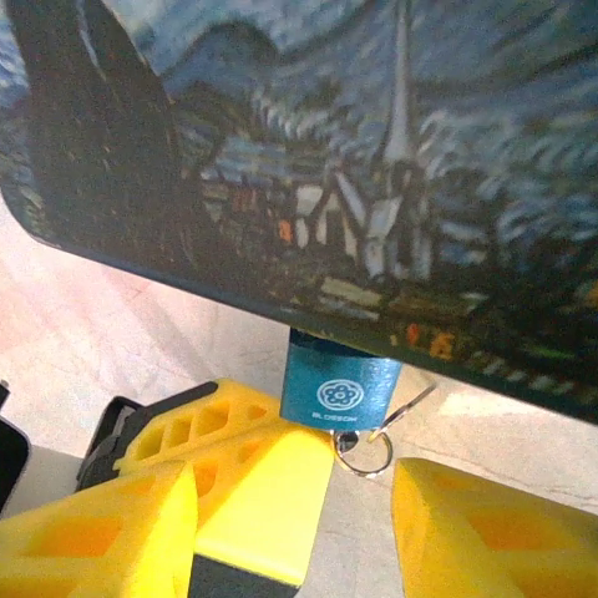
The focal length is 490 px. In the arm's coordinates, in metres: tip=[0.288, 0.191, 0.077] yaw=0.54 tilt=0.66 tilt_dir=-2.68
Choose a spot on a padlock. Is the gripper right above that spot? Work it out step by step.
Padlock: at (338, 389)
Going straight down, the gripper lands at: (359, 419)
Gap right in the image: about -0.002 m
Gap up in the image: about 0.012 m
Image right, in the arm's axes = (cos(yaw), sin(yaw)) = (cos(0.54), sin(0.54)) = (0.858, 0.514)
Image up, in the arm's axes = (-sin(yaw), cos(yaw)) = (-0.514, 0.858)
Move = gap right * image right + gap up * image up = -0.002 * (0.858, 0.514) + 0.012 * (-0.514, 0.858) = (-0.008, 0.009) m
Target = tip + move = (0.288, 0.191) + (-0.008, 0.009) = (0.280, 0.200) m
Distance to move = sqrt((-0.008)^2 + 0.009^2) = 0.012 m
Lined up (within 0.02 m)? 0.012 < 0.02, so yes
